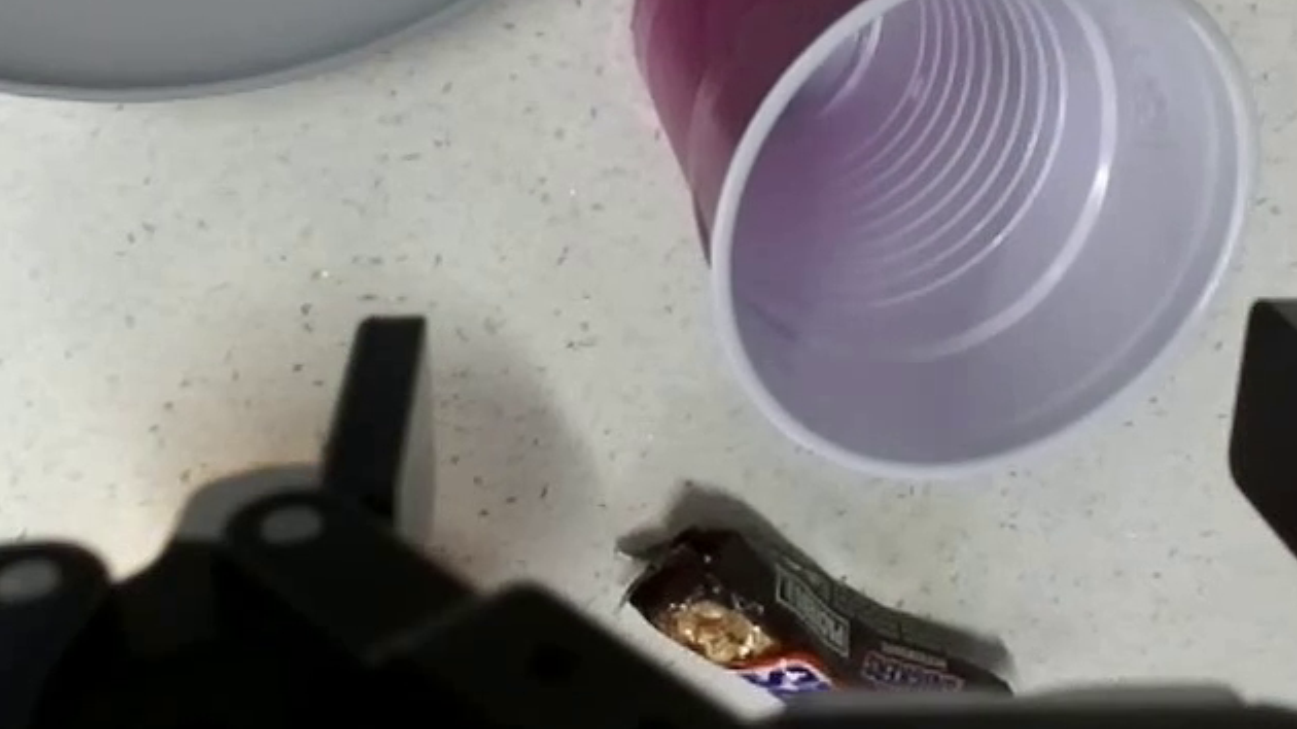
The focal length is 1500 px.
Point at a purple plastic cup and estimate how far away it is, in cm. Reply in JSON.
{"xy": [956, 108], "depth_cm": 31.3}
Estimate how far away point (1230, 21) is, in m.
0.37
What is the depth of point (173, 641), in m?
0.11
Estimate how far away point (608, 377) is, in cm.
37.5
